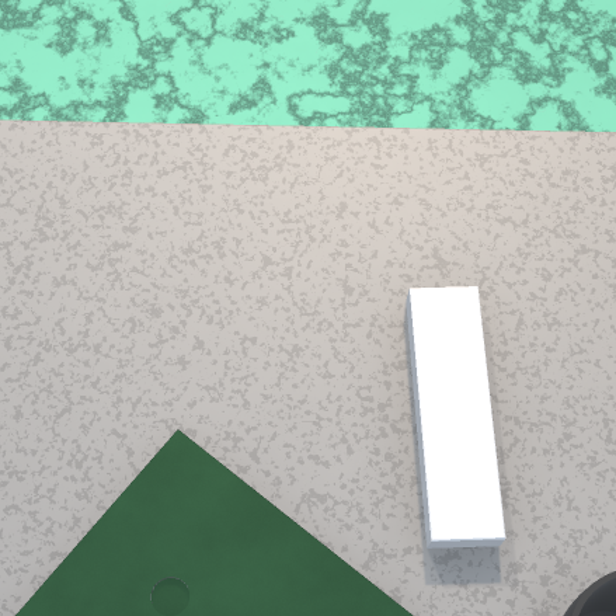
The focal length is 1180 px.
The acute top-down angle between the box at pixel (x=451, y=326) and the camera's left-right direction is 87°.
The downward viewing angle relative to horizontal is 67°.
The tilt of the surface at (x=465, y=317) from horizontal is 0°.
